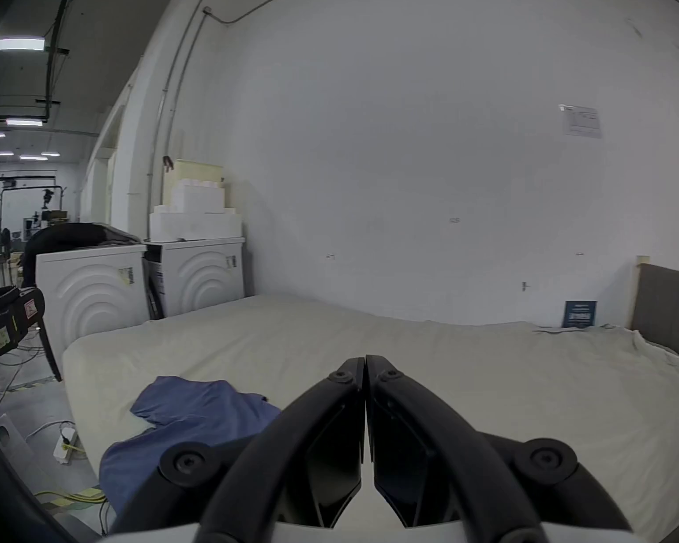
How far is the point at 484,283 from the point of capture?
99.2cm

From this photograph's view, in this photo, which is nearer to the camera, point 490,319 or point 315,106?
point 490,319

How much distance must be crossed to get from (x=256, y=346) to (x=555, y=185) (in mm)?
1365

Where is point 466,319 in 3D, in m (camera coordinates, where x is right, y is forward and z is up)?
(0.581, 1.051, -0.232)

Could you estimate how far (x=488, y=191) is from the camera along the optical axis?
3.036 feet

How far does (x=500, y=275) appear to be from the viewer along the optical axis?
37.51 inches

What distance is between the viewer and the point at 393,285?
1.206 m

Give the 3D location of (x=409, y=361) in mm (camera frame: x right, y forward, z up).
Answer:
(211, 729, -281)

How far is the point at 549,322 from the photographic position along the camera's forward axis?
2.804 ft

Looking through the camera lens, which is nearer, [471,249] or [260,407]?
[260,407]

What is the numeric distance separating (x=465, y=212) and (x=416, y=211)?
0.756 feet

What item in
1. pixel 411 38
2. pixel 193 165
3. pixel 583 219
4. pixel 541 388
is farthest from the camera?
pixel 193 165

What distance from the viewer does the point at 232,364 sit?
2.255 feet

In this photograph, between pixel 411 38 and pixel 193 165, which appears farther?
pixel 193 165

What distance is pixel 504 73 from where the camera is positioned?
0.755m

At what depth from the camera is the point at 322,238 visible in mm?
1371

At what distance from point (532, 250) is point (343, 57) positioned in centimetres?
149.0

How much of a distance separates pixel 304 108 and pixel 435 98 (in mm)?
785

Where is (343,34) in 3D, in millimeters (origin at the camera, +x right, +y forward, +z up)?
(-27, 1103, 1484)

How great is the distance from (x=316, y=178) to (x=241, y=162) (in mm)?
706

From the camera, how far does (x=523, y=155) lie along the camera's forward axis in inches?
32.03

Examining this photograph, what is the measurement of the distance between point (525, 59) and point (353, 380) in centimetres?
150.4

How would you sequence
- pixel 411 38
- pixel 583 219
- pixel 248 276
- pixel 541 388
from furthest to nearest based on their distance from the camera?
pixel 248 276
pixel 411 38
pixel 583 219
pixel 541 388
